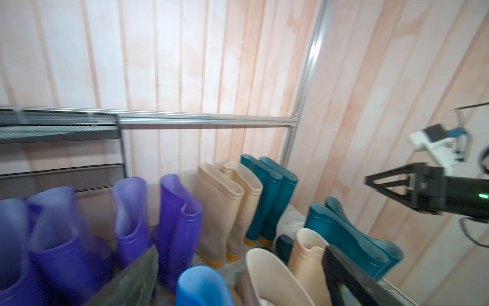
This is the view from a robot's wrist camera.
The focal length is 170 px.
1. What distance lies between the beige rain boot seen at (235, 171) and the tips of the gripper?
The beige rain boot seen at (235, 171) lies roughly 39.9cm from the fingertips.
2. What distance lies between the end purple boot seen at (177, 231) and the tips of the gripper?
The end purple boot seen at (177, 231) lies roughly 28.5cm from the fingertips.
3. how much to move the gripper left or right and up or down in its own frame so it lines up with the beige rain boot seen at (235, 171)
In the gripper frame, pointing the fingers straight at the beige rain boot seen at (235, 171) calls for a shift of 1.4cm left and 17.1cm down.
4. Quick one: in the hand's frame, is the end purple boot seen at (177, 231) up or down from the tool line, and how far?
The gripper's vertical error to the end purple boot seen at (177, 231), expressed in its own frame, is 18.7cm down.
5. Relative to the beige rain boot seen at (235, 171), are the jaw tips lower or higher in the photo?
In the photo, the jaw tips appear lower than the beige rain boot seen at (235, 171).
